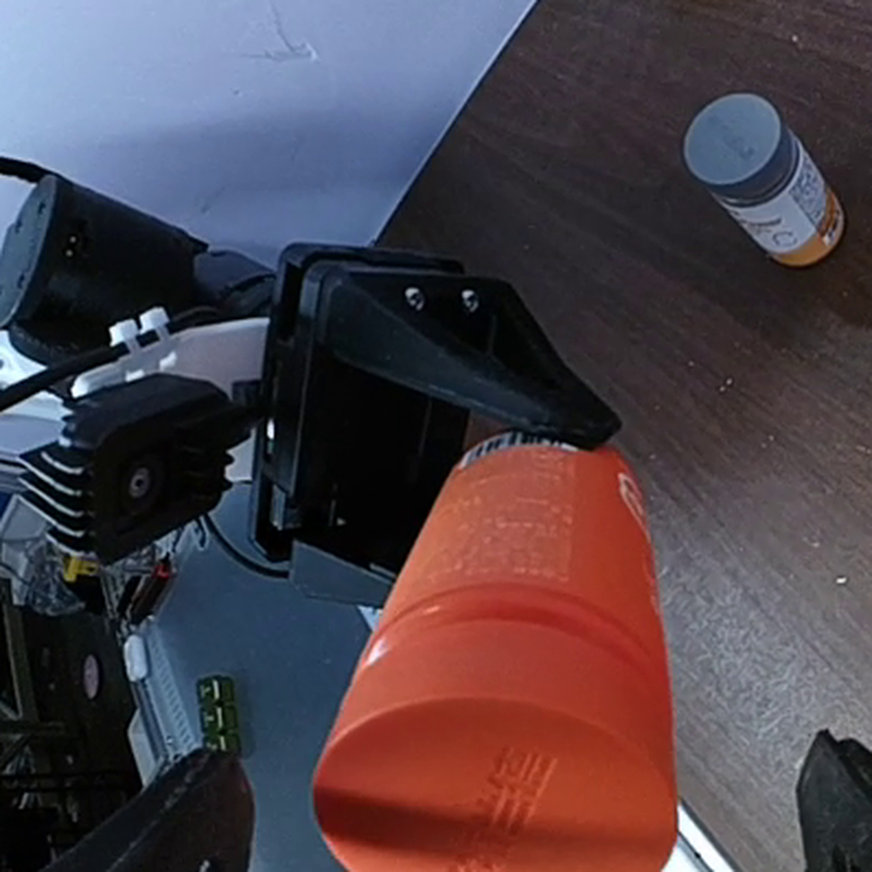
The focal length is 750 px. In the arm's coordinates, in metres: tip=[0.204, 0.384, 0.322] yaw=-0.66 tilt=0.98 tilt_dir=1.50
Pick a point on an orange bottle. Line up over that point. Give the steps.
Orange bottle: pixel (494, 787)
Spot straight below the gripper: (524, 795)
Offset right in the image ≈ 0.002 m
Offset up in the image ≈ 0.003 m
Image right, in the arm's axes = (cos(yaw), sin(yaw)) = (cos(-0.66), sin(-0.66)) = (0.790, -0.613)
Image up, in the arm's axes = (-sin(yaw), cos(yaw)) = (0.613, 0.790)
Move = offset right × image right + offset up × image up = 0.002 × (0.790, -0.613) + 0.003 × (0.613, 0.790) = (0.003, 0.001) m
New position = tip + move = (0.204, 0.384) + (0.003, 0.001) = (0.207, 0.385) m
Distance to move = √(0.003² + 0.001²) = 0.003 m
Already lined up (within 0.02 m)? 0.003 < 0.02, so yes
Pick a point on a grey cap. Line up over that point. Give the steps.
Grey cap: pixel (737, 150)
Spot straight below the gripper: (524, 795)
Offset right in the image ≈ -0.022 m (measured in the arm's xy plane; from this camera angle, the point appears right of the landing spot)
Offset up in the image ≈ 0.239 m
Image right, in the arm's axes = (cos(yaw), sin(yaw)) = (cos(-0.66), sin(-0.66)) = (0.790, -0.613)
Image up, in the arm's axes = (-sin(yaw), cos(yaw)) = (0.613, 0.790)
Move = offset right × image right + offset up × image up = -0.022 × (0.790, -0.613) + 0.239 × (0.613, 0.790) = (0.129, 0.202) m
New position = tip + move = (0.204, 0.384) + (0.129, 0.202) = (0.333, 0.586) m
Distance to move = √(0.129² + 0.202²) = 0.240 m
Already lined up (within 0.02 m)? 0.240 ≥ 0.02, so no
